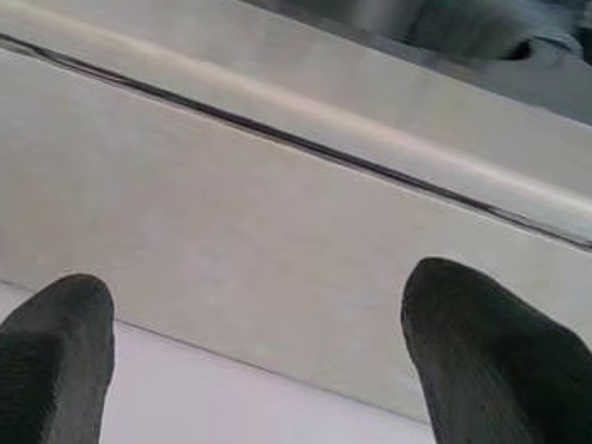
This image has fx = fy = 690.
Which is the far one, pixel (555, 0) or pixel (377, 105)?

Pixel (555, 0)

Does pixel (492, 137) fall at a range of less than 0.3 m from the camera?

Yes

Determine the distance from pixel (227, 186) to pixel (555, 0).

0.475 m

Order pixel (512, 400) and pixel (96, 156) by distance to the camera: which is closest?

Pixel (512, 400)

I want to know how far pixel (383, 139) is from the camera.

0.174 m

